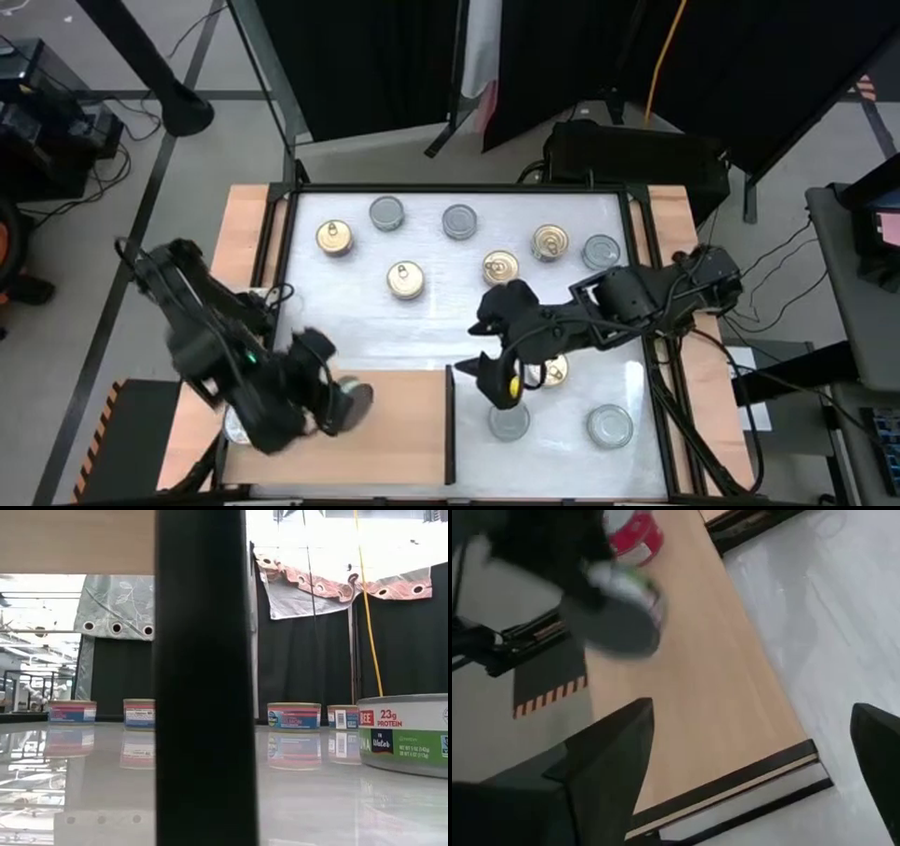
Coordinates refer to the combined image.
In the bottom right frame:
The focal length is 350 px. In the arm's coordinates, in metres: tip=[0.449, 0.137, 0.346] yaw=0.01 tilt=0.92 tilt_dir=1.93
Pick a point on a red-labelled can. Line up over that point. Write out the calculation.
Red-labelled can: at (636, 527)
Going straight down, the gripper lands at: (859, 802)
Error right in the picture ≈ -0.183 m
Error up in the picture ≈ 0.292 m
Picture right, in the arm's axes = (cos(yaw), sin(yaw)) = (cos(0.01), sin(0.01)) = (1.000, 0.010)
Picture up, in the arm's axes = (-sin(yaw), cos(yaw)) = (-0.010, 1.000)
Move = error right * picture right + error up * picture up = -0.183 * (1.000, 0.010) + 0.292 * (-0.010, 1.000) = (-0.186, 0.290) m
Goal = tip + move = (0.449, 0.137) + (-0.186, 0.290) = (0.263, 0.427) m
Length of the move = sqrt((-0.186)^2 + 0.290^2) = 0.345 m
Lined up to begin with (within 0.02 m)? 0.345 >= 0.02, so no
